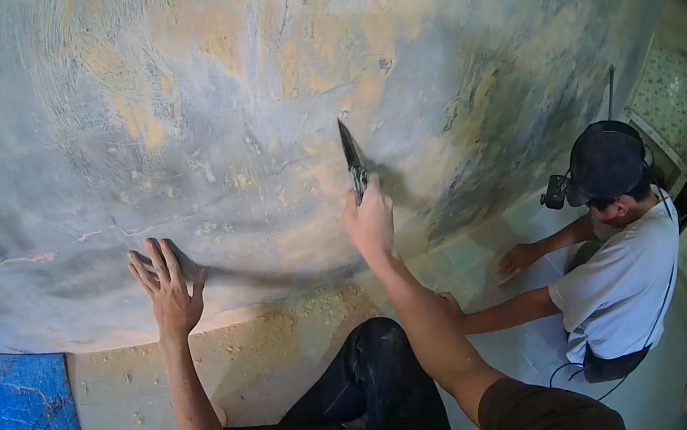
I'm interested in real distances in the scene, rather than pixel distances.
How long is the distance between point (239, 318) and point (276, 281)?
0.557 ft

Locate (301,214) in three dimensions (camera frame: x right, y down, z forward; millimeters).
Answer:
(-69, -1, 475)

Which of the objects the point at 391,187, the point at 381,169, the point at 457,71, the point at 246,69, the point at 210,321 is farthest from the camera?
the point at 210,321

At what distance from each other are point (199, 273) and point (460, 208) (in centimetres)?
69.1

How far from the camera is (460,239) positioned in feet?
3.192

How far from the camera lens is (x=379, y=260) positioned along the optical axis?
0.417 meters

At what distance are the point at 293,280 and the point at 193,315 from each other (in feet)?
0.864

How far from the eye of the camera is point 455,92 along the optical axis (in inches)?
16.66

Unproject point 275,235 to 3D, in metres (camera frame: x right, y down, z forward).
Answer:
(-0.117, 0.036, 0.483)

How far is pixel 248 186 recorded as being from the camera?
0.376 metres

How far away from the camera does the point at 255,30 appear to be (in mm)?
229

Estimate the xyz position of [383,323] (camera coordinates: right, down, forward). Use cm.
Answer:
(8.7, 23.4, 58.7)

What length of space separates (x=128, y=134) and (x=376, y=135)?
335 millimetres

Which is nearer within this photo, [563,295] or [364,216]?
[364,216]

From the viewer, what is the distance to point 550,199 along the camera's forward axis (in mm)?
546

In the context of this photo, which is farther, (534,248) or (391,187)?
(534,248)

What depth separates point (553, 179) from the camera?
0.581 m

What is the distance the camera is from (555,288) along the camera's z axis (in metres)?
0.511

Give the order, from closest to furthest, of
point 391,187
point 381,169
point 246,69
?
point 246,69 → point 381,169 → point 391,187

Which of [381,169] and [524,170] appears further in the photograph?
[524,170]

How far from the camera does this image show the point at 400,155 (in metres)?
0.476

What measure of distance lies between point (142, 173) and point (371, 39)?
31.9 centimetres

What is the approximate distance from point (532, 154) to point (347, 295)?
76.0 cm
